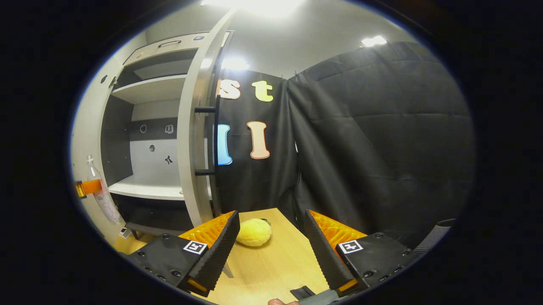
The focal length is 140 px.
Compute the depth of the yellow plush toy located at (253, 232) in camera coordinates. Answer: Approximately 495 millimeters.
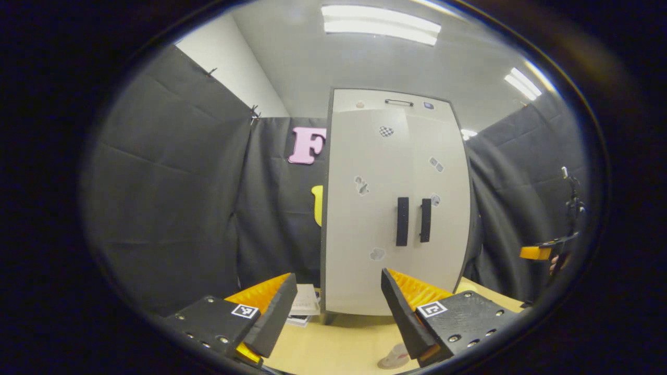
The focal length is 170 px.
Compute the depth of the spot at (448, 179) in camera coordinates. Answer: Approximately 541 millimeters.
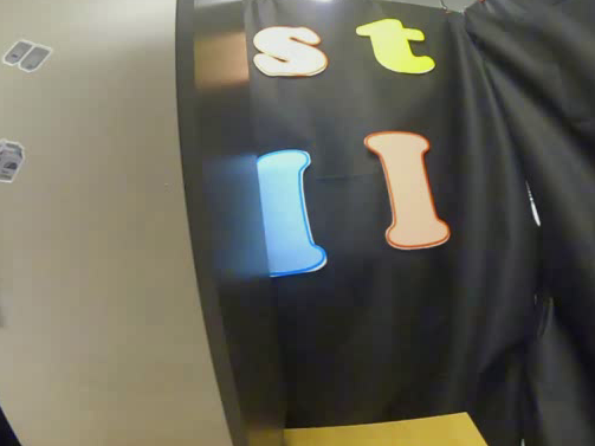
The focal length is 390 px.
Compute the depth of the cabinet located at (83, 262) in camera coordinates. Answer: Approximately 277 millimeters.
